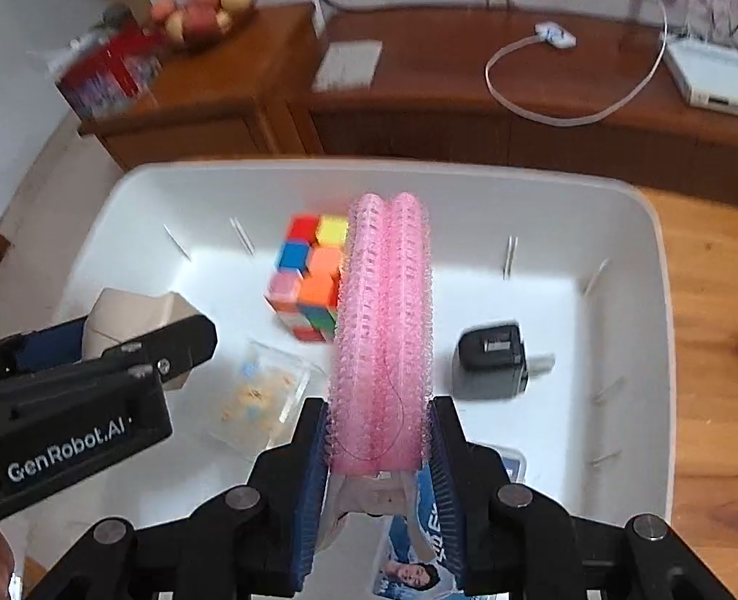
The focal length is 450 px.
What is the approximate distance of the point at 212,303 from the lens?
297 millimetres

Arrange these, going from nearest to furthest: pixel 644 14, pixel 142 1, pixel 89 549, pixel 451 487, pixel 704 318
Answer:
pixel 89 549, pixel 451 487, pixel 704 318, pixel 644 14, pixel 142 1

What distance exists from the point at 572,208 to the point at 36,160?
2153mm

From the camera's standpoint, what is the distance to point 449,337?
0.256 m

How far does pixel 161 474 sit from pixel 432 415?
215 mm

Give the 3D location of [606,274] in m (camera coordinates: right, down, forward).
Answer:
(0.132, -0.014, 0.225)

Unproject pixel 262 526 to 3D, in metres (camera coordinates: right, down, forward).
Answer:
(-0.019, 0.040, 0.071)

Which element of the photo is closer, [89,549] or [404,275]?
[89,549]

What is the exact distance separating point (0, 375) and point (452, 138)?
87.6 centimetres

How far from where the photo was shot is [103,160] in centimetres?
152.7

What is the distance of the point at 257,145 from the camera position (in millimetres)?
823

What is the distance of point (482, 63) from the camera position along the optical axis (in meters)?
0.808

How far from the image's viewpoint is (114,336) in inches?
6.57

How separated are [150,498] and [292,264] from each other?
172 mm

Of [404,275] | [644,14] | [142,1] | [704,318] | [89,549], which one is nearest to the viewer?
[89,549]

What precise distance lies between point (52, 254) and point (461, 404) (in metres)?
1.652

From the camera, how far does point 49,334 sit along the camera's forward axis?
15.9 cm

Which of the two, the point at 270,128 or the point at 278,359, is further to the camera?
the point at 270,128

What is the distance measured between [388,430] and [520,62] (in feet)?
2.999

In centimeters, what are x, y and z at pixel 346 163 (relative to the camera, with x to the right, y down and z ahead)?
(-1.2, -6.8, 21.8)

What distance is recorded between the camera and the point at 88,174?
151.0cm

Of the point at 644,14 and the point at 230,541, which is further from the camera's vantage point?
the point at 644,14

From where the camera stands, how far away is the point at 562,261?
0.244 m
